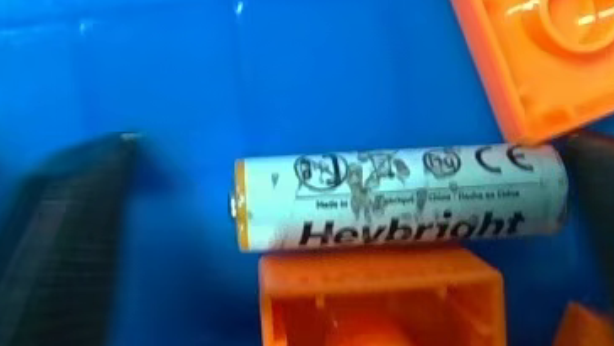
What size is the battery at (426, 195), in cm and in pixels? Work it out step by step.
Physical span ≈ 4.9 cm
Edge pixels: (231, 205), (566, 189)
Span in the image = sqrt((566 - 231)^2 + (205 - 189)^2) = 335 px
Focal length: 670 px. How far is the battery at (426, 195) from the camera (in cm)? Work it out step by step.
Depth = focal length * physical span / span in the image = 670 * 4.9 / 335 = 9.8 cm
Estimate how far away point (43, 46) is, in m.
0.11
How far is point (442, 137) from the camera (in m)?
0.11
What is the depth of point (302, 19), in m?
0.11
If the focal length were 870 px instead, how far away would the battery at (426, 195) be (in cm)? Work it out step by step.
Depth = focal length * physical span / span in the image = 870 * 4.9 / 335 = 12.7 cm
